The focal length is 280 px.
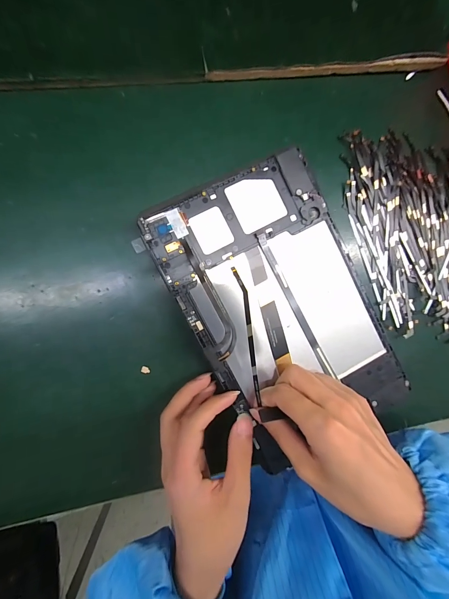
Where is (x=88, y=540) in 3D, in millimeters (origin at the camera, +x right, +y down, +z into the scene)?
(-326, 578, 674)

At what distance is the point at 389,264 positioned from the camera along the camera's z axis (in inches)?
10.94

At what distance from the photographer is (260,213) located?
0.773ft

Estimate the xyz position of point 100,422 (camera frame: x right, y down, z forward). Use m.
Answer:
(-0.110, 0.109, 0.250)

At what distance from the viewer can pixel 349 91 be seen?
0.890 ft

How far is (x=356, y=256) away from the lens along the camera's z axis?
0.273 metres

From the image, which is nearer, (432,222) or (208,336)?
(208,336)

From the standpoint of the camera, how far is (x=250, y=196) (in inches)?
9.23

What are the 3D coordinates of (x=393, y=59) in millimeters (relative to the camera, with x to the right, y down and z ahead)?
(159, -226, 265)

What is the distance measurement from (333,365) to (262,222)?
13.8cm

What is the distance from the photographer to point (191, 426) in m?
0.206

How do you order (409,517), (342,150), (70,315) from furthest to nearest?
1. (342,150)
2. (70,315)
3. (409,517)

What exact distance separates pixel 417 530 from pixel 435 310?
7.54 inches

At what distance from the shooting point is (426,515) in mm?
180

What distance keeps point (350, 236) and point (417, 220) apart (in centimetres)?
7.3

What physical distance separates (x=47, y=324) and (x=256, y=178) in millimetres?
212

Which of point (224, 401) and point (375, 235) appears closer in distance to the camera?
point (224, 401)

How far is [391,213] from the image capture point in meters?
0.275

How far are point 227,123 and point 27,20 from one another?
0.568ft

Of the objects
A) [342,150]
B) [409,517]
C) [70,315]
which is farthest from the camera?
[342,150]

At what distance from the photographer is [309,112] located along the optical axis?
0.264 m

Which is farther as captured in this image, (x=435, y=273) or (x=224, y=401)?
(x=435, y=273)

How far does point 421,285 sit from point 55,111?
366 mm
